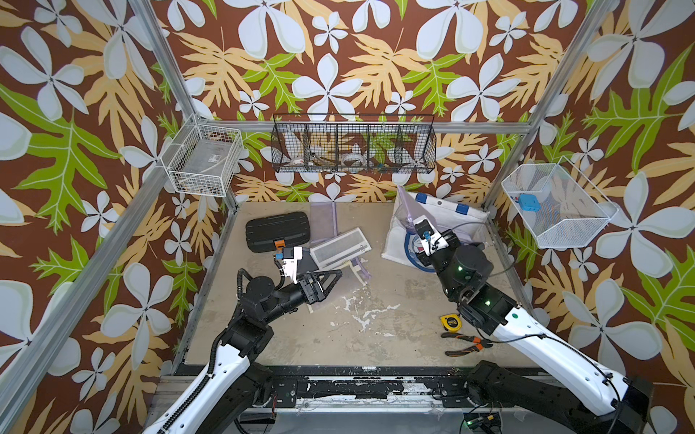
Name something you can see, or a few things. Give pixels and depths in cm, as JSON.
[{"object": "yellow tape measure", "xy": [448, 324], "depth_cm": 85.4}, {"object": "black plastic tool case", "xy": [280, 232], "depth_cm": 107.1}, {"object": "orange black pliers", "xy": [478, 344], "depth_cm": 84.2}]
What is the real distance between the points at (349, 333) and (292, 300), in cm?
34.1
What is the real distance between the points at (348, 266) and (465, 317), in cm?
53.0
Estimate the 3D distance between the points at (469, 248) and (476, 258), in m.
0.02
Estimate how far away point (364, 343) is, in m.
0.85
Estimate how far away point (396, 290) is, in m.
0.97
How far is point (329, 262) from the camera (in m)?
1.01
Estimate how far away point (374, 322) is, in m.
0.89
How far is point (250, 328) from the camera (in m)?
0.56
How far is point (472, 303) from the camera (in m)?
0.53
